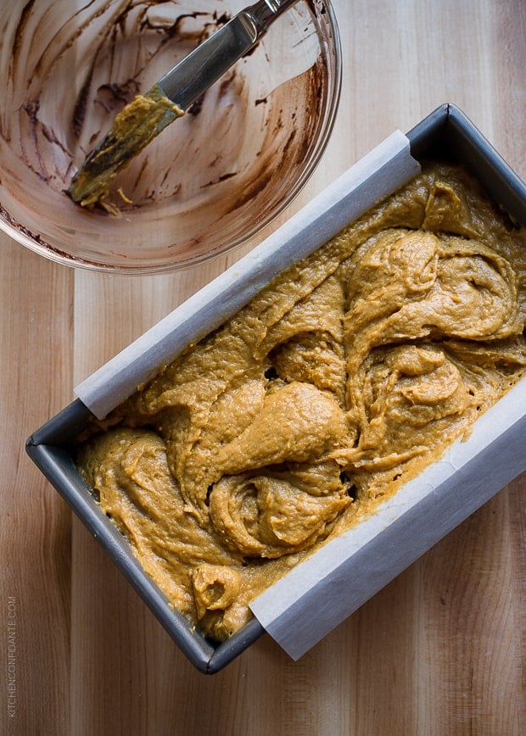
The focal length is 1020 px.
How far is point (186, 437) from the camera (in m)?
0.462
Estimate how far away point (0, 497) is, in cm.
49.7
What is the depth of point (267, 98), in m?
0.475
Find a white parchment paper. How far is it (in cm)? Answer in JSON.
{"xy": [253, 273], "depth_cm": 45.3}
